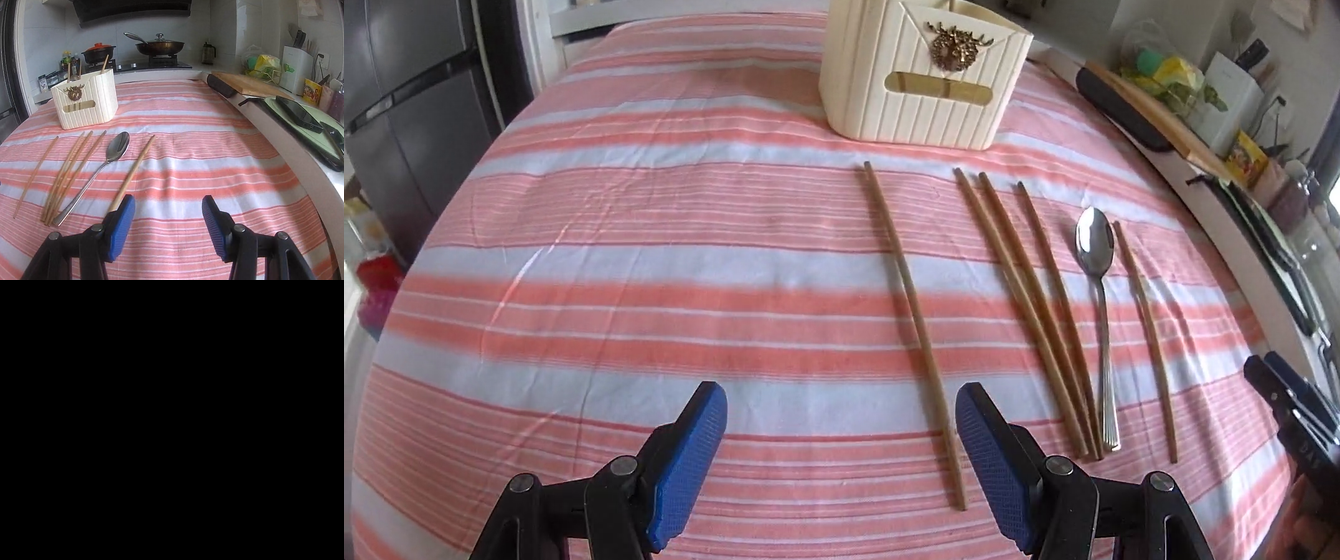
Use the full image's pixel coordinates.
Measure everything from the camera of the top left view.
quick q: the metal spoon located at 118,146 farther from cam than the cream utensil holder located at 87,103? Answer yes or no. no
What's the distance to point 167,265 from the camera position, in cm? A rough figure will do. 11 centimeters
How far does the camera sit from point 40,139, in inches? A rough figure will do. 12 inches
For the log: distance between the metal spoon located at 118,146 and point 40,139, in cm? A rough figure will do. 28 centimeters
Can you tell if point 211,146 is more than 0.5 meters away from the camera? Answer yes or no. no
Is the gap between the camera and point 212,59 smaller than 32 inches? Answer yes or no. no
